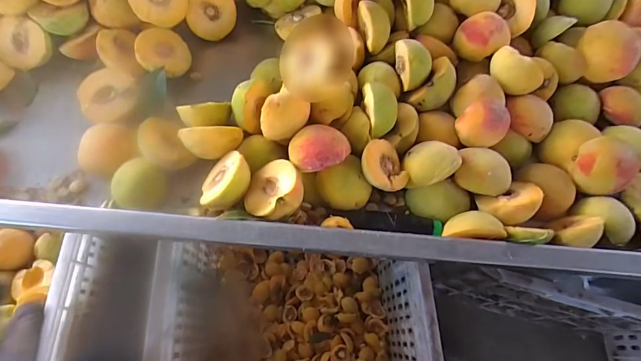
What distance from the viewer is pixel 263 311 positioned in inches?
27.42

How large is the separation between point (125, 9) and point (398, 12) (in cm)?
33.2

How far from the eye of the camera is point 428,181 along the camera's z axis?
35.9 cm

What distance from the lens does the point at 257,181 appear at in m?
0.363

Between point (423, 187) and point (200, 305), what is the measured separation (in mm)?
464

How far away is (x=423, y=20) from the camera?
42.5 cm

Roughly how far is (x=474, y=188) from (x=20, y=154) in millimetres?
491

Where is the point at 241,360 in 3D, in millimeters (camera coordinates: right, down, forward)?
(-141, 321, 657)

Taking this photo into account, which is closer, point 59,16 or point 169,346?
point 59,16

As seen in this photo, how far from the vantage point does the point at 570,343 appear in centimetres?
76.2

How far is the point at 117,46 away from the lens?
1.409 feet

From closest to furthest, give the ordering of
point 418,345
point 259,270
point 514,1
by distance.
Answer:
point 514,1 < point 418,345 < point 259,270

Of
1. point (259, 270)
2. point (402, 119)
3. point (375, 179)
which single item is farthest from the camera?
point (259, 270)

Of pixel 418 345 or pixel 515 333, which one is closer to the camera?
pixel 418 345

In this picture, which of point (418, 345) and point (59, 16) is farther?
point (418, 345)

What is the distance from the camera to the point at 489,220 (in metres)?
0.348

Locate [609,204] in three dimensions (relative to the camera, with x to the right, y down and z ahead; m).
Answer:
(0.303, 0.025, 0.391)

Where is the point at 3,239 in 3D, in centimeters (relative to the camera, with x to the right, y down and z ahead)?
(-47.5, 8.8, 54.5)

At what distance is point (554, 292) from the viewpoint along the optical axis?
0.513 metres

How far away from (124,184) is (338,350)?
1.504ft

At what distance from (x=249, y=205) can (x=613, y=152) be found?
366 mm

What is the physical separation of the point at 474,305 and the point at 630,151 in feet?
1.607

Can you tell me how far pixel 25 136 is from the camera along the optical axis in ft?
1.366
